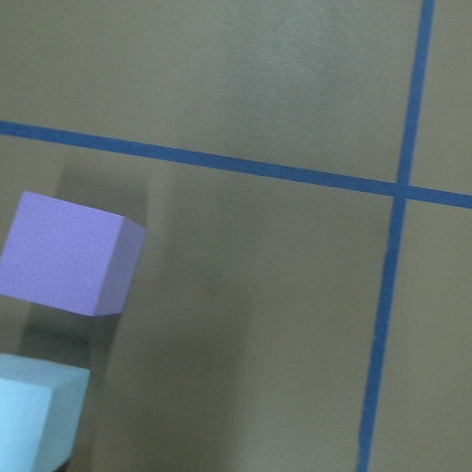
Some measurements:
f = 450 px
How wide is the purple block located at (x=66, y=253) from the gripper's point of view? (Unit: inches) 3.1 inches
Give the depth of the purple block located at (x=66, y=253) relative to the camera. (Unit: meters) 0.260 meters
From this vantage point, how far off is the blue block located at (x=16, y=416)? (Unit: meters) 0.235 meters
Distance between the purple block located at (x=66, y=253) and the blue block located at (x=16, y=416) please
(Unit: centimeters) 8.9 centimeters
